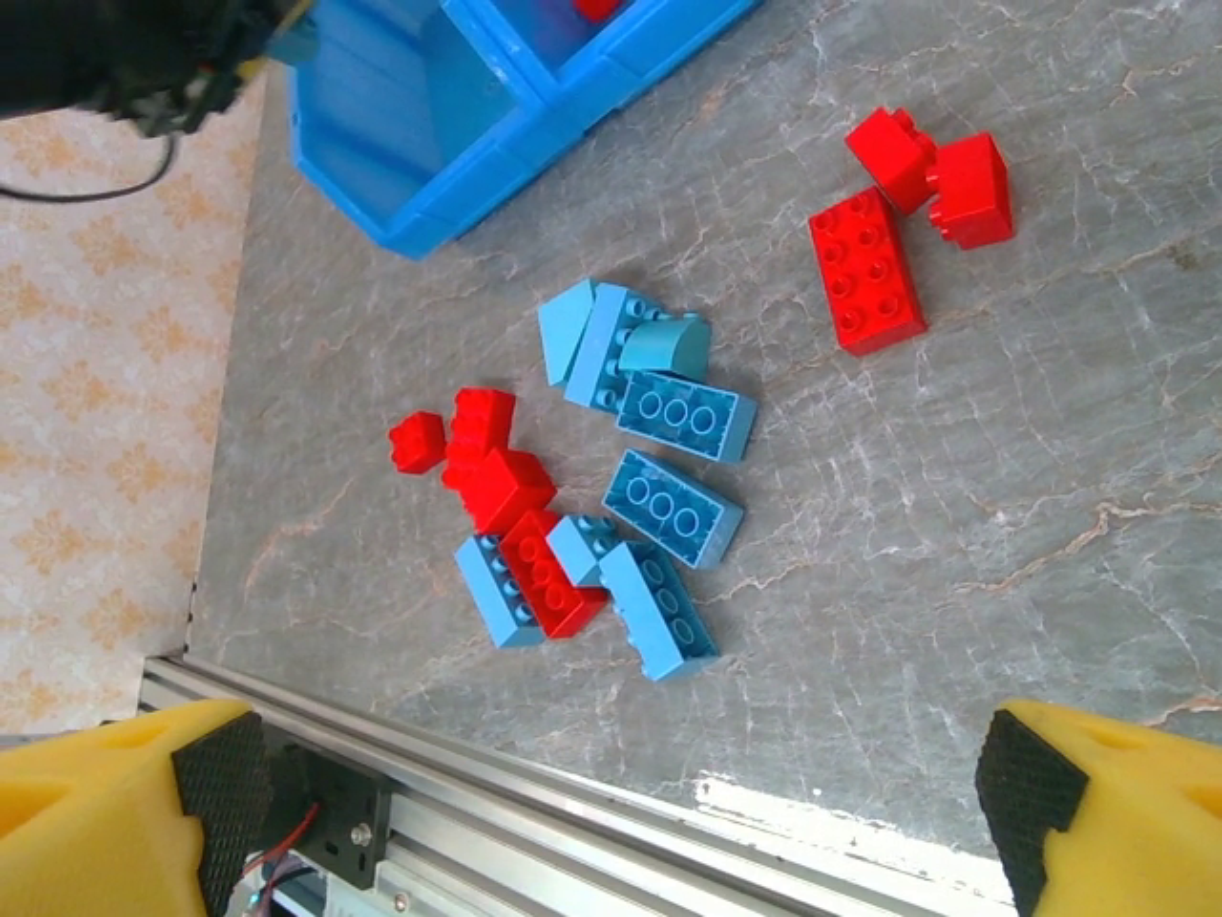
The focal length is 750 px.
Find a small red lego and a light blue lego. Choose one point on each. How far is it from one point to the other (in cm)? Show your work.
Small red lego: at (417, 440), depth ≈ 48.2 cm
Light blue lego: at (659, 501), depth ≈ 35.8 cm
Gap across the image ≈ 15.3 cm
Depth gap = 48.2 − 35.8 = 12.4 cm
Total distance = √(gap across the image² + depth gap²) = √(15.3² + 12.4²) = 19.7 cm
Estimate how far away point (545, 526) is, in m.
0.401
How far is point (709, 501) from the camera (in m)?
0.348
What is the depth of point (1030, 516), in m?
0.277
